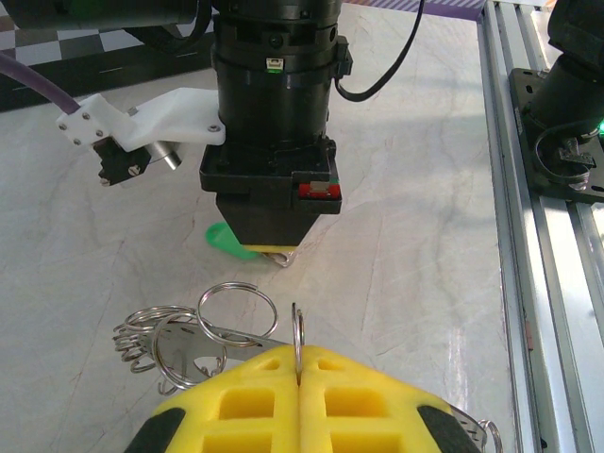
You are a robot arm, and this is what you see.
Please tell me the depth of the chequered board located at (30, 46) as seen from the camera.
a: 0.37 m b: 0.20 m c: 0.11 m
a: 0.37 m
In the wrist camera, up or down from the end effector centerline, how far is the chequered board located at (30, 46)?
a: 0.07 m up b: 0.07 m down
a: 0.07 m up
how far left or right do the fingers have to go to be in line with the chequered board located at (30, 46)
a: 0.27 m left b: 0.27 m right
a: 0.27 m left
